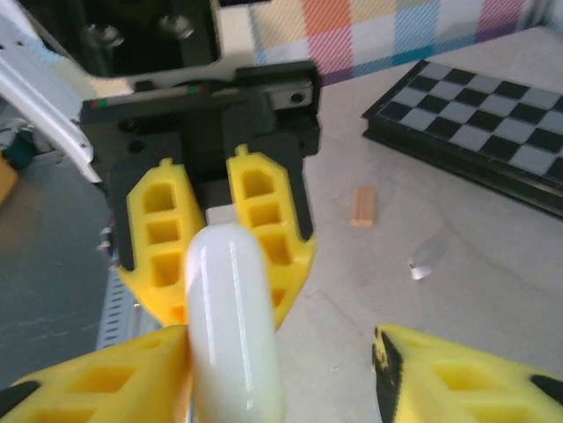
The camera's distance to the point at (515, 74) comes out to 59.5cm.
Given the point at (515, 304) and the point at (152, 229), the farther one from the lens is the point at (515, 304).
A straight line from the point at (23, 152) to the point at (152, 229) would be 80.3cm long.
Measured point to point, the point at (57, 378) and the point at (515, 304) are 44.1cm apart.
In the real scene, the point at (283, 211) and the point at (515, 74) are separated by 67.5cm, point to point.
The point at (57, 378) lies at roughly 6.4cm from the camera.
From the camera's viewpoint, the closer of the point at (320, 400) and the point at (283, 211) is the point at (283, 211).
